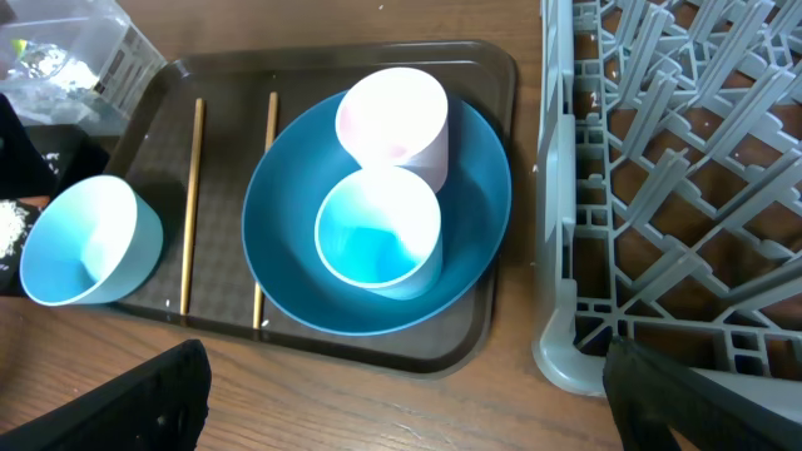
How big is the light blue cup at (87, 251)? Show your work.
True size: about 11.5 cm
Endpoints: (38, 301), (141, 198)
Size in pixels = sqrt((141 - 38)^2 + (301 - 198)^2) = 146 px
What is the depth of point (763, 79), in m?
0.220
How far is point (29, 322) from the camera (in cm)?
38.8
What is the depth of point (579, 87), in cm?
32.9
